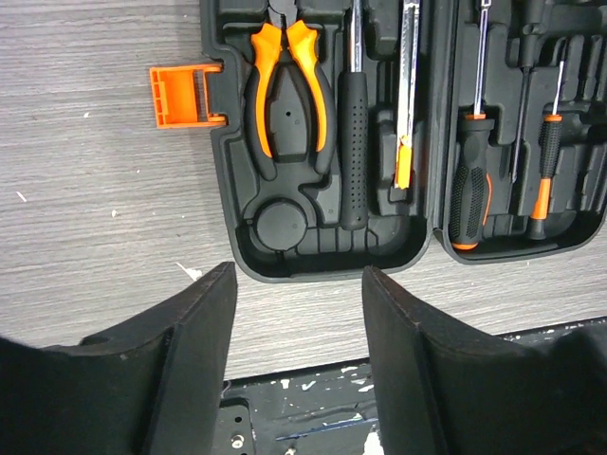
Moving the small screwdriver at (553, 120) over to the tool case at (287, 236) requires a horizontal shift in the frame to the left.
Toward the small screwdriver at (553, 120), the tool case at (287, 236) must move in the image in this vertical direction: up.
